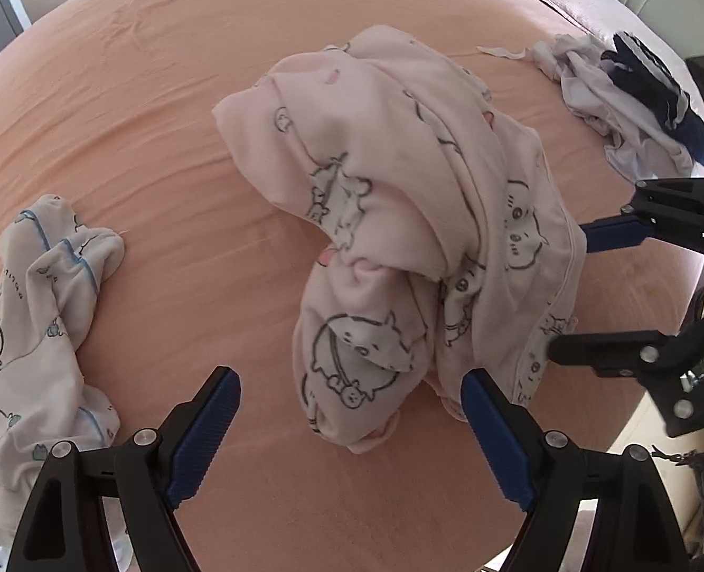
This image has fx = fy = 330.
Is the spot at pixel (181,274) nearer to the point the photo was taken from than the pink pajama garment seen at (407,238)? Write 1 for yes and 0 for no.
0
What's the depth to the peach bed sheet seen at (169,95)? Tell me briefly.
The peach bed sheet seen at (169,95) lies at roughly 0.220 meters from the camera.
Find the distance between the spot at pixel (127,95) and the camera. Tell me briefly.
Relative to the camera, the spot at pixel (127,95) sits at a depth of 0.221 meters.
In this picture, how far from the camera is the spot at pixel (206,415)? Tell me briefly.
The spot at pixel (206,415) is at a depth of 0.088 meters.
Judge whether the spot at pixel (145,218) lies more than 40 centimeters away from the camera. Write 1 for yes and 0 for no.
0
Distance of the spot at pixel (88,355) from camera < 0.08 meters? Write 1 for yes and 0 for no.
0
